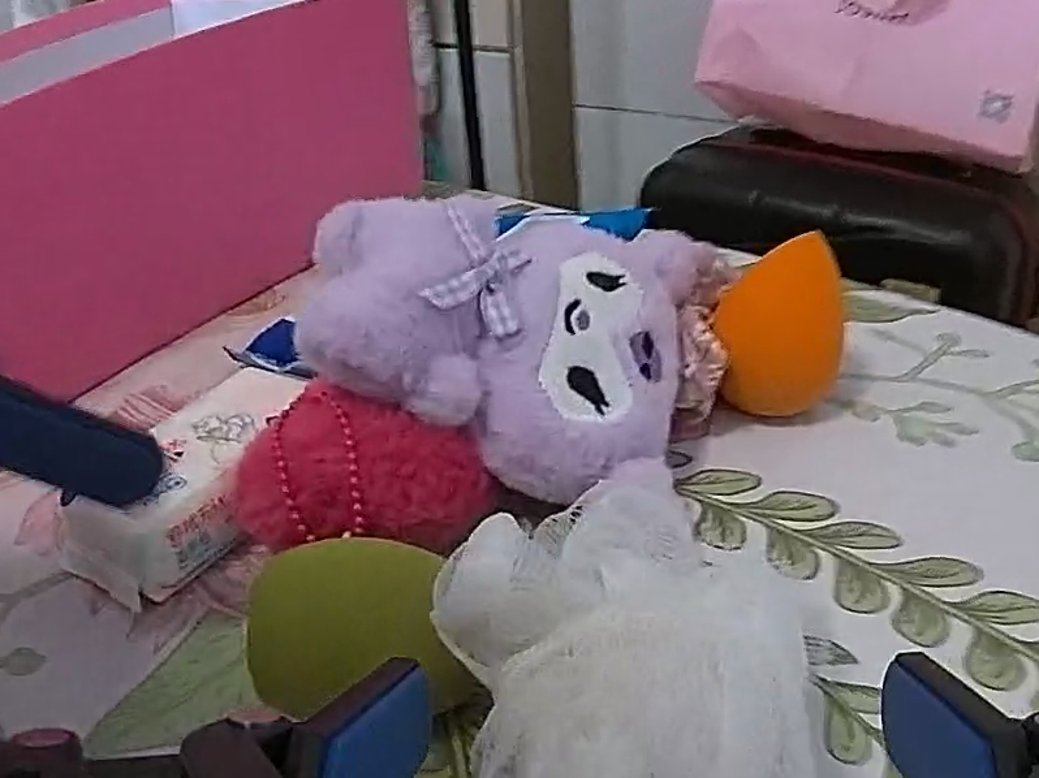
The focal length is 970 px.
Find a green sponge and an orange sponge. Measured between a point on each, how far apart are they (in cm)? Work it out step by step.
Green sponge: at (340, 622), depth ≈ 17.4 cm
Orange sponge: at (776, 336), depth ≈ 26.6 cm
Offset across the image ≈ 11.3 cm
Depth offset = 26.6 - 17.4 = 9.2 cm
Straight-line distance = sqrt(offset across the image^2 + depth offset^2) = sqrt(11.3^2 + 9.2^2) = 14.6 cm
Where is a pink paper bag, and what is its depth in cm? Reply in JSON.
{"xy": [887, 17], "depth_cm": 75.8}
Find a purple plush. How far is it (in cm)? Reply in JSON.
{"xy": [509, 355], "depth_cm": 22.6}
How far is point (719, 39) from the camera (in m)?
0.833
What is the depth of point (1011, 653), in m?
0.206
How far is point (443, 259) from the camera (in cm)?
22.1
